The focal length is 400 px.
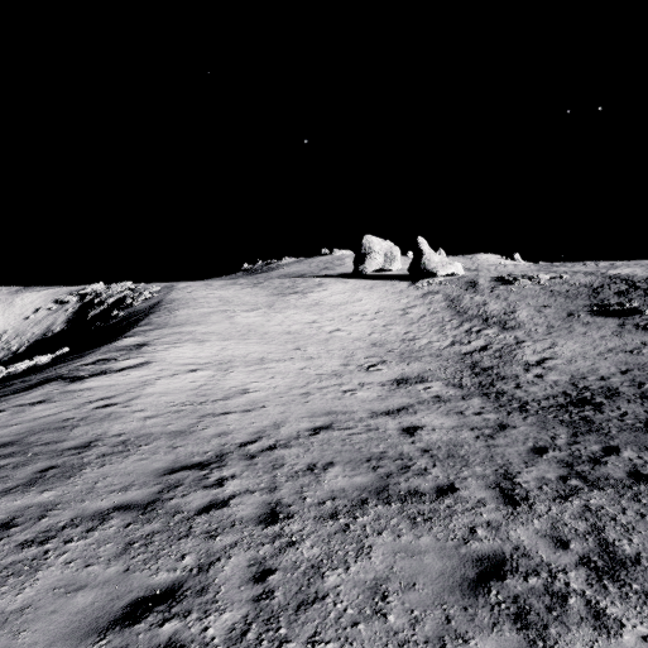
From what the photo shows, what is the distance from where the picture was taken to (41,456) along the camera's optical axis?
29.5 ft

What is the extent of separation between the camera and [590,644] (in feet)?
13.7

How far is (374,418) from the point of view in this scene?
12.9 m

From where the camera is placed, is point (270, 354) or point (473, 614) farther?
point (270, 354)

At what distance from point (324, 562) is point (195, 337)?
906 inches

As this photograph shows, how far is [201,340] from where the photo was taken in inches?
1029

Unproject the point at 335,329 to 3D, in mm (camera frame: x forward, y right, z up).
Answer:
(34170, 871, -383)

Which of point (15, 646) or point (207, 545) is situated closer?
point (15, 646)

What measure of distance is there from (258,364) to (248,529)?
1556 centimetres

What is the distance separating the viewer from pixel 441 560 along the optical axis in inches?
215

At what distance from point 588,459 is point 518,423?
10.7 ft

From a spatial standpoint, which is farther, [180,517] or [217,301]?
[217,301]

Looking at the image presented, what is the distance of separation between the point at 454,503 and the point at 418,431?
15.2 ft

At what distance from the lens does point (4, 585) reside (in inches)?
187

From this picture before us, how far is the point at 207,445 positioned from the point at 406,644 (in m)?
6.86

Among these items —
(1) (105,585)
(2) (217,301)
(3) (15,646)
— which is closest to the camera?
(3) (15,646)

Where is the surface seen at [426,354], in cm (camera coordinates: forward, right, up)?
(2734, 671, -197)

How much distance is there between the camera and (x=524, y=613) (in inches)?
179

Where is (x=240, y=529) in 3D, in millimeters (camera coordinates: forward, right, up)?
(6097, -1242, -3013)

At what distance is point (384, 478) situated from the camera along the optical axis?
8.16m

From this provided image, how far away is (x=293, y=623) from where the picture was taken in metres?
4.31

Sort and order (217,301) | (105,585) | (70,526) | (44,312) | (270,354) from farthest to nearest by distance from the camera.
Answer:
(44,312)
(217,301)
(270,354)
(70,526)
(105,585)

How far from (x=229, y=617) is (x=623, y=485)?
298 inches
